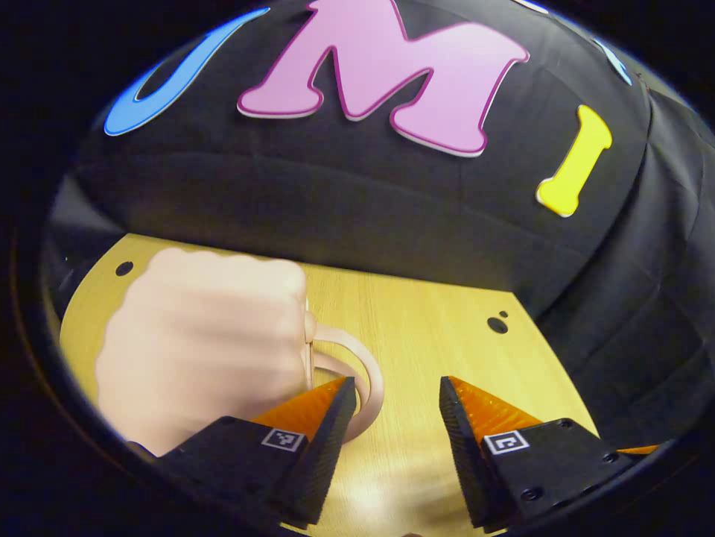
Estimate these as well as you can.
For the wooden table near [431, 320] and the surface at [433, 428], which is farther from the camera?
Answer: The wooden table near [431, 320]
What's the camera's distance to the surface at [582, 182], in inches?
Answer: 11.8 in
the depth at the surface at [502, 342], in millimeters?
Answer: 416 mm
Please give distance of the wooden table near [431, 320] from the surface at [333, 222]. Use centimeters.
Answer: 27.7 cm
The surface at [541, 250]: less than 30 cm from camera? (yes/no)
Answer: No
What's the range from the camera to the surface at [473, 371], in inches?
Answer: 13.7 in
